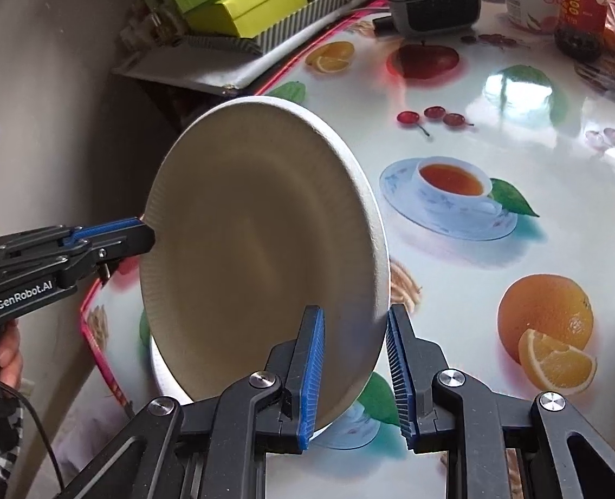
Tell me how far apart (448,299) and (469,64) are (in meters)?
0.26

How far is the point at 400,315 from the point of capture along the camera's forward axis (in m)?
0.11

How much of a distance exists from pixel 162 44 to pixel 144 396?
894 mm

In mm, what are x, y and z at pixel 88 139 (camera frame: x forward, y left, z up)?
(870, 726, 335)

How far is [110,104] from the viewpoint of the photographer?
2.862ft

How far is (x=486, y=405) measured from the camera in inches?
2.47

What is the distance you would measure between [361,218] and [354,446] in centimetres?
13.8

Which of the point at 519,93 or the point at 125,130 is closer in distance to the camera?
the point at 519,93

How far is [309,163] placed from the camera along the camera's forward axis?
0.456ft

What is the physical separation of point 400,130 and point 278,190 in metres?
0.17

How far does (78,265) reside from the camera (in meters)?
0.15

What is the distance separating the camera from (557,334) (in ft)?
0.51

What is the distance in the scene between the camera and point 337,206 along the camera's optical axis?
0.13 metres

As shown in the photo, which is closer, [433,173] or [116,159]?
[433,173]

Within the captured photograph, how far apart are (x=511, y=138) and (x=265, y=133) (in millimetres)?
206

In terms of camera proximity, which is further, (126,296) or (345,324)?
(126,296)

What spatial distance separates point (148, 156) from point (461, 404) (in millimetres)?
1223

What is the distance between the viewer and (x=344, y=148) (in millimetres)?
130

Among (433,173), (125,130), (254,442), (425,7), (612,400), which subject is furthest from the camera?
(125,130)

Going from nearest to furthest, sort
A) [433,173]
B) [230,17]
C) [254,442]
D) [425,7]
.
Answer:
[254,442] → [433,173] → [425,7] → [230,17]

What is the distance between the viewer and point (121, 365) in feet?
0.88

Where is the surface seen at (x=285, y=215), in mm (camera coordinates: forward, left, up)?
(153, 10, 15)

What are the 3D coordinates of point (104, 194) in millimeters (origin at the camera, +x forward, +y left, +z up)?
(999, 714, 175)
